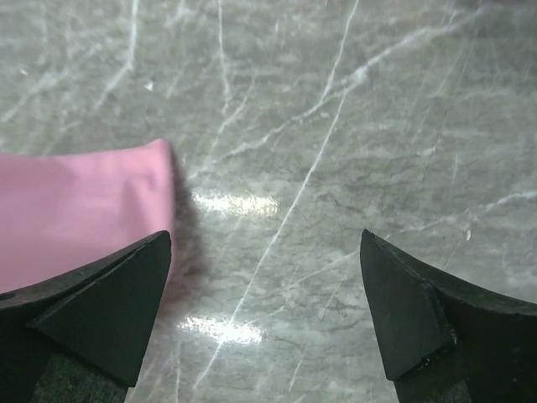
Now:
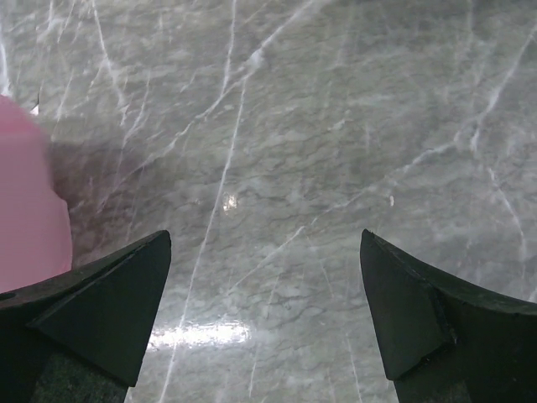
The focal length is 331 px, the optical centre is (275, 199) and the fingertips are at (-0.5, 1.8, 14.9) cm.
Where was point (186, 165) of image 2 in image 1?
[274, 160]
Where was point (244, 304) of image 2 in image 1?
[302, 301]
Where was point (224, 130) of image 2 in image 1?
[316, 135]
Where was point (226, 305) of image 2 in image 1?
[285, 298]
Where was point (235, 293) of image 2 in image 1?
[296, 289]
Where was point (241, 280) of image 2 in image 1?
[304, 278]
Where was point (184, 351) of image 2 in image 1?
[236, 332]
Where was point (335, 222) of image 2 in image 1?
[406, 244]
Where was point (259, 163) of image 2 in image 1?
[344, 172]
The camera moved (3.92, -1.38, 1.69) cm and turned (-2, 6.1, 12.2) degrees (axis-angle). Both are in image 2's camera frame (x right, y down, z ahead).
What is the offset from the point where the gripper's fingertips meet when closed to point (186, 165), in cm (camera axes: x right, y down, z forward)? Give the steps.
Same point in image 1: (274, 160)
Lens distortion: small
Corrected for the turn = (274, 160) rotated by (2, -6.1, -12.2) degrees = (229, 153)
Shift in x = 229 − 186 = 43 px
Pixels from centre = 229 − 275 = -46 px
Depth = (focal length × move right − pixels from centre × move ahead) / shift = (331 × 3.92 − (-46) × 1.69) / 43 = (1297.52 − (-77.74)) / 43 = 1375.26 / 43 = 32.0 cm
Right of the camera = (x − centre x) × depth / focal length = (186 − 275) × 32.0 / 331 = -8.6 cm
Down from the camera = (y − centre y) × depth / focal length = (165 − 199) × 32.0 / 331 = -3.3 cm
From the fingertips = (right, down, depth) − fingertips = (-8.6, -3.3, 32.0) − (-0.5, 1.8, 14.9) = (-8.1, -5.1, 17.1) cm
Would the fingertips close on that exact spot? no
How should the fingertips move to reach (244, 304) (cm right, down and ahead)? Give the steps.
Same point in image 1: (302, 301)
Lens distortion: small
Corrected for the turn = (302, 301) rotated by (2, -6.1, -12.2) degrees = (286, 284)
Shift in x = 286 − 244 = 42 px
Pixels from centre = 286 − 275 = 11 px
Depth = (focal length × move right − pixels from centre × move ahead) / shift = (331 × 3.92 − 11 × 1.69) / 42 = (1297.52 − 18.59) / 42 = 1278.93 / 42 = 30.5 cm
Right of the camera = (x − centre x) × depth / focal length = (244 − 275) × 30.5 / 331 = -2.9 cm
Down from the camera = (y − centre y) × depth / focal length = (304 − 199) × 30.5 / 331 = 9.7 cm
From the fingertips = (right, down, depth) − fingertips = (-2.9, 9.7, 30.5) − (-0.5, 1.8, 14.9) = (-2.4, 7.9, 15.6) cm
Would the fingertips close on that exact spot? no
